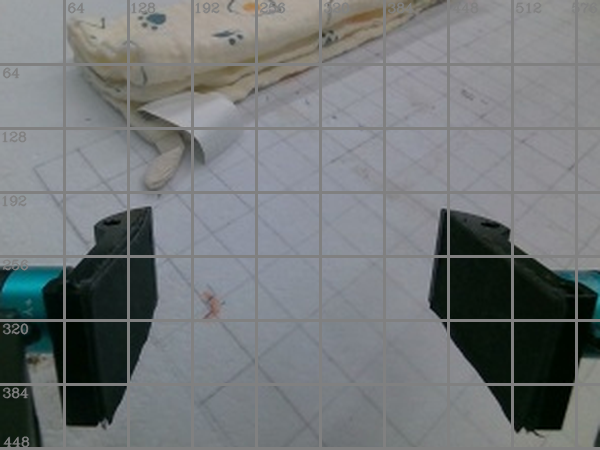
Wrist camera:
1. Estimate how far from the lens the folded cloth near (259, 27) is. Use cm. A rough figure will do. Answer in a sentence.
From the viewpoint of this photo, the folded cloth near (259, 27) is 22 centimetres away.
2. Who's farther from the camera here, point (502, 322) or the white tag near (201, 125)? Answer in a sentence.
Between point (502, 322) and the white tag near (201, 125), the one lying at greater depth is the white tag near (201, 125).
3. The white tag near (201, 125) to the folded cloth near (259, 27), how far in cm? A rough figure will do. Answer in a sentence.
From the white tag near (201, 125) to the folded cloth near (259, 27) it is 7 centimetres.
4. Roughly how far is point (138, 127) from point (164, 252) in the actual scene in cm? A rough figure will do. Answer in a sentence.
distance from point (138, 127) to point (164, 252) is roughly 7 centimetres
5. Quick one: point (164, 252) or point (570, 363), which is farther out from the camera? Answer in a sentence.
Between point (164, 252) and point (570, 363), the one that lies farther from the camera is point (164, 252).
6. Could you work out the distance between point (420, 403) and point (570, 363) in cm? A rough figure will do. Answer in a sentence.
The actual distance between point (420, 403) and point (570, 363) is close to 8 centimetres.
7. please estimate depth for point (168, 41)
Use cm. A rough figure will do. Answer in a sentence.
The distance between the lens and point (168, 41) is 18 centimetres.
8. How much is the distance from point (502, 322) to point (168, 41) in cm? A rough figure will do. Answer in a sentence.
Measured point to point, point (502, 322) and point (168, 41) are 17 centimetres apart.
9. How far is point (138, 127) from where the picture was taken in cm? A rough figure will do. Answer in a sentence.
The estimated depth of point (138, 127) from the camera is 19 centimetres.
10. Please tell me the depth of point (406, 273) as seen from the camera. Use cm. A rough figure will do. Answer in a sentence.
In camera coordinates, point (406, 273) has a depth of 17 centimetres.
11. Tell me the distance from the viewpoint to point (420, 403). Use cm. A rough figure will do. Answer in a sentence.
In this image, the depth of point (420, 403) is roughly 14 centimetres.
